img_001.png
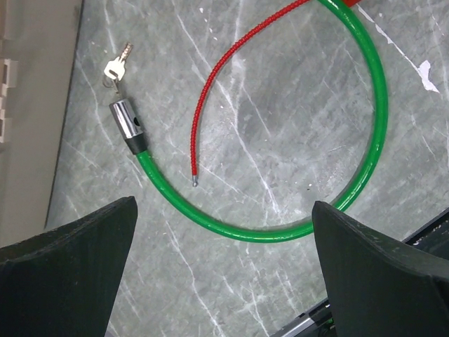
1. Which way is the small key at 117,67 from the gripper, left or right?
left
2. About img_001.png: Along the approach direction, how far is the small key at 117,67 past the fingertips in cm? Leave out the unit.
20.5
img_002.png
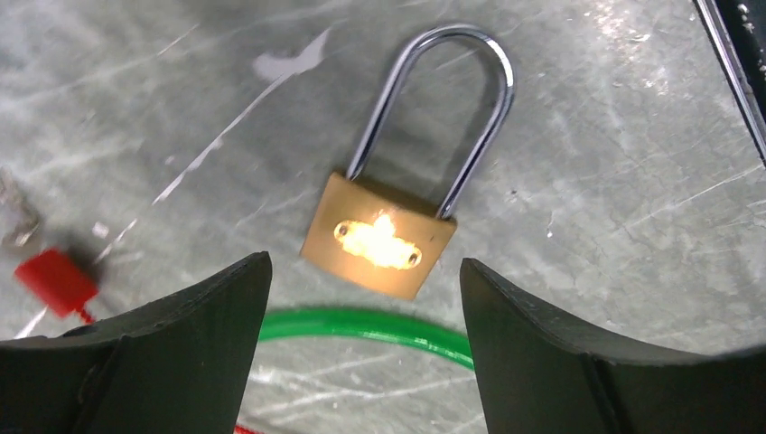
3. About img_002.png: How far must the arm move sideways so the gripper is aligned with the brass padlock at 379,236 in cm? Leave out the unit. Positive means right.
0.5
